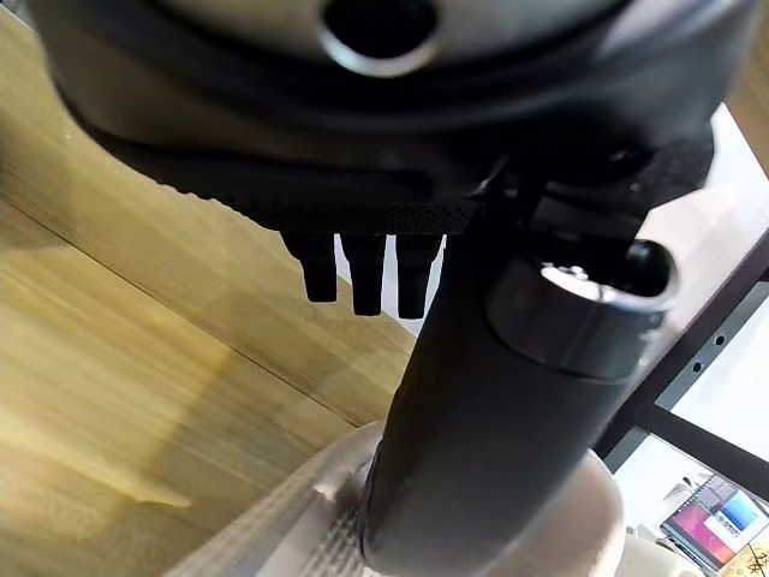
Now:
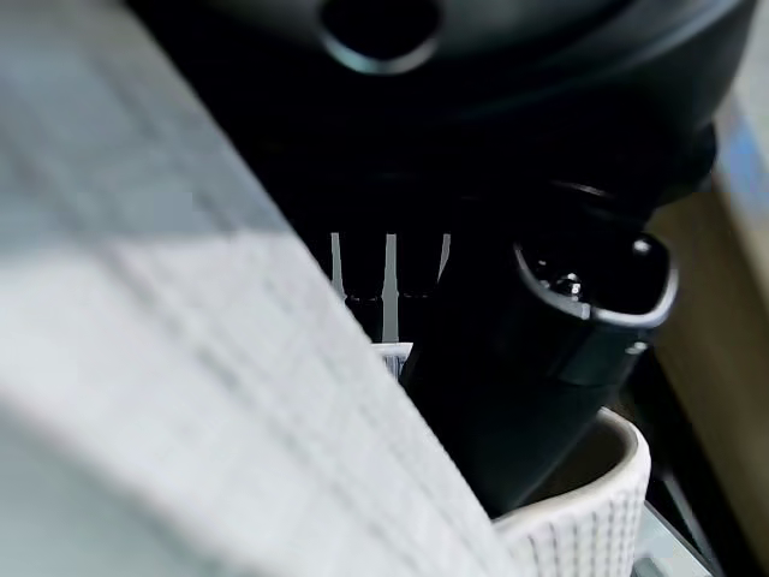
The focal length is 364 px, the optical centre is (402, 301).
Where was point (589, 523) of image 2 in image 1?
out of view
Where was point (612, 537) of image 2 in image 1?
out of view
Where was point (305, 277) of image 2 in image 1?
moved
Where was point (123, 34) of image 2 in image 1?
out of view
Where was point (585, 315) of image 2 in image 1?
moved
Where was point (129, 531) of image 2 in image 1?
out of view
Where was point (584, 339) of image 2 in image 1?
on the gripper
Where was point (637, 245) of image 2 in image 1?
on the gripper
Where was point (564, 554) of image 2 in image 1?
out of view
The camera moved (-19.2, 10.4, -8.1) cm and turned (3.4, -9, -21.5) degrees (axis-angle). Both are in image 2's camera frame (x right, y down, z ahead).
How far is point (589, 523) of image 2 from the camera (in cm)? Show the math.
In image 1: out of view, so can't triangulate
Depth ≈ 7.1 cm
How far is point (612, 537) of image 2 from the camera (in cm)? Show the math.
In image 1: out of view, so can't triangulate
Depth ≈ 7.4 cm
